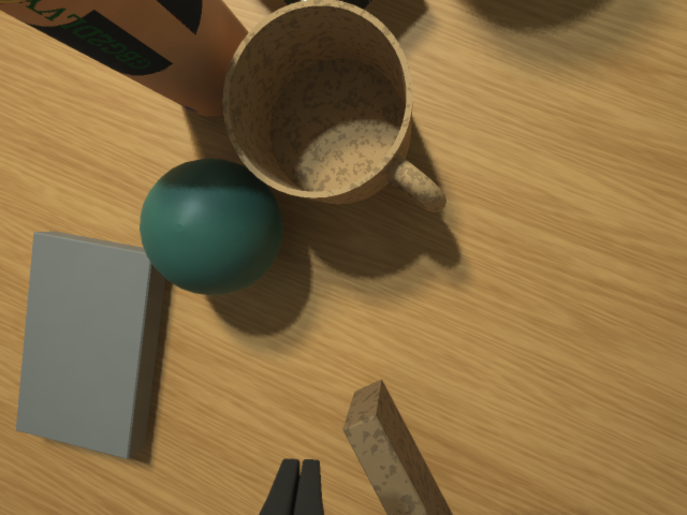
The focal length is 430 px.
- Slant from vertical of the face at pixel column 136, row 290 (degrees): 90°
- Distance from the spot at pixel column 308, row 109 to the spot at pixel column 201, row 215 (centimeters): 8.7 centimeters
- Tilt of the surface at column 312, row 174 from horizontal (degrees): 0°
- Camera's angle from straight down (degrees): 9°
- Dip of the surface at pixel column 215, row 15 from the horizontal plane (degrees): 90°
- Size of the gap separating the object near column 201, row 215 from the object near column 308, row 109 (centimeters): 0.5 centimeters
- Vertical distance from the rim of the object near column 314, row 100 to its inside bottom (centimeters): 5.5 centimeters
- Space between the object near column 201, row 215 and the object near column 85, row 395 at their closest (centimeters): 1.6 centimeters
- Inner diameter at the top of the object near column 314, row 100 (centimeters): 7.2 centimeters
